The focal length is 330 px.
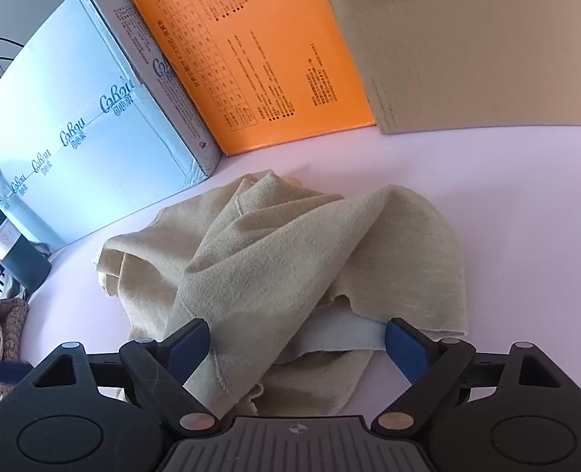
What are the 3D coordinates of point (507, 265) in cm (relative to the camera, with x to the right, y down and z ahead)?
(11.6, 1.5, 15.3)

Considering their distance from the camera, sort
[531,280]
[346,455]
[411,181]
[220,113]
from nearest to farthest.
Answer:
1. [346,455]
2. [531,280]
3. [411,181]
4. [220,113]

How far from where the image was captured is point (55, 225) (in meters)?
0.454

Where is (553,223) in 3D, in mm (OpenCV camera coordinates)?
(154, -8, 153)

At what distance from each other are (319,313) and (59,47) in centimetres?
37.1

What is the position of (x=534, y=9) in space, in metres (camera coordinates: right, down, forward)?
(0.166, -0.157, 0.144)

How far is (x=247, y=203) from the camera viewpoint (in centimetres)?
21.0

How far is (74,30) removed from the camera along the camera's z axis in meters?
0.245

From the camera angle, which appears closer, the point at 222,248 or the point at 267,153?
the point at 222,248

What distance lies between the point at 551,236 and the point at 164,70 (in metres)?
0.383

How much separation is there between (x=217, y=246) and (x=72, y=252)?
1.378 feet

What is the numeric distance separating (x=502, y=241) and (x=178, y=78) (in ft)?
1.161

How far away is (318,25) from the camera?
0.823ft

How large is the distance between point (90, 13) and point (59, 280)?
361 millimetres

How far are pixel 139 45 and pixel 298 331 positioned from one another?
326mm

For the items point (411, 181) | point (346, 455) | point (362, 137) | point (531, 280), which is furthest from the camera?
point (362, 137)

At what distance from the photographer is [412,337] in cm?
10.6

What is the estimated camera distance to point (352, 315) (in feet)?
0.494

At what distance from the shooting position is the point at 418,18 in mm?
192

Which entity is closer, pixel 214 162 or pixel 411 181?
pixel 411 181

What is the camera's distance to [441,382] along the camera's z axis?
2.67 inches

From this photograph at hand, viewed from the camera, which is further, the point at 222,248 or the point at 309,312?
the point at 222,248

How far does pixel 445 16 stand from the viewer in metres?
0.181
